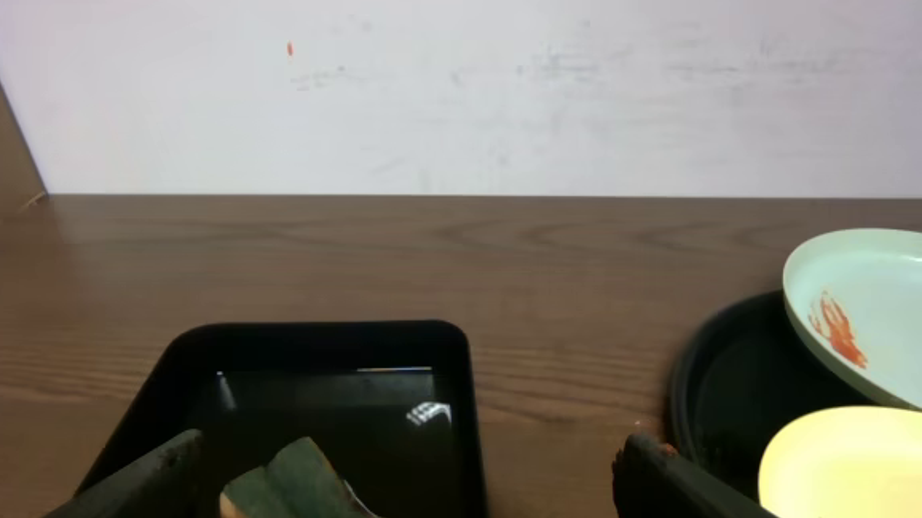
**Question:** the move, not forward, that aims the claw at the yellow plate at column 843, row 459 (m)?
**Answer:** Needs 0.224 m to the right and 0.131 m down to point at the yellow plate at column 843, row 459.

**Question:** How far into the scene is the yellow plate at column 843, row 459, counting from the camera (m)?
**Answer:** Roughly 0.268 m.

